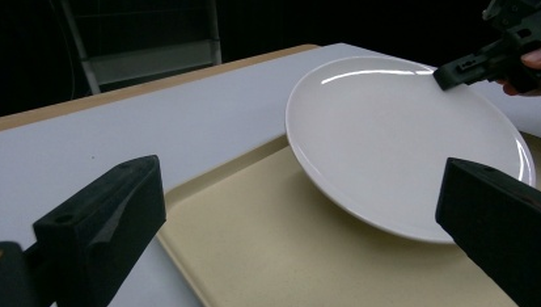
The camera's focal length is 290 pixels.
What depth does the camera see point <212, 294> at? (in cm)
18.0
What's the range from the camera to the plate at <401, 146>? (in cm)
26.0
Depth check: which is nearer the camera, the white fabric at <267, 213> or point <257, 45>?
Not found
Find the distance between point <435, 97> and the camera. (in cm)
29.2
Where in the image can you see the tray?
<290, 256>
